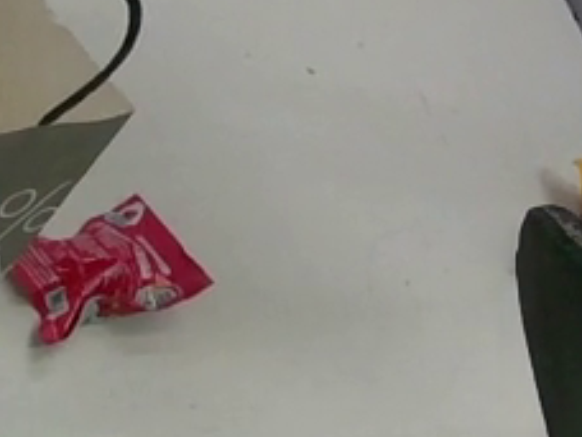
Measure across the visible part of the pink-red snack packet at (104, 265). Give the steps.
Actual span ≈ 5.5 cm
Opposite edges: (86, 225), (127, 316)
Apparent span = sqrt((127 - 86)^2 + (316 - 225)^2) = 100 px
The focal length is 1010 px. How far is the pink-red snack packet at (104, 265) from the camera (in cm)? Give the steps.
Depth = focal length * actual span / apparent span = 1010 * 5.5 / 100 = 55.5 cm
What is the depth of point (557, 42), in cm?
100.3
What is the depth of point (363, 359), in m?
0.630
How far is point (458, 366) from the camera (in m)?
0.670
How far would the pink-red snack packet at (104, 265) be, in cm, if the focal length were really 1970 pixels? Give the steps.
Depth = focal length * actual span / apparent span = 1970 * 5.5 / 100 = 108.3 cm
